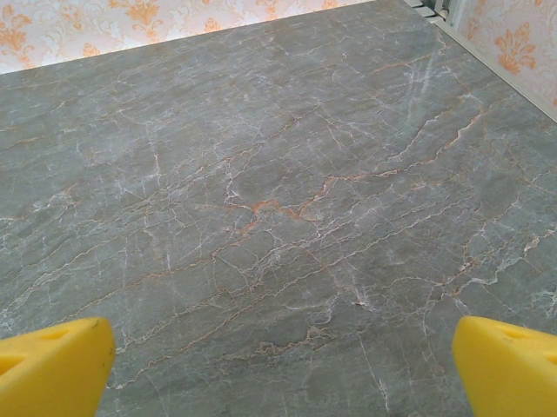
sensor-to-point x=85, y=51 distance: 38 centimeters.
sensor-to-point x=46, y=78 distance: 34 centimeters.
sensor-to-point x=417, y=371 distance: 14 centimeters.
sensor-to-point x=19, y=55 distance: 37 centimeters.
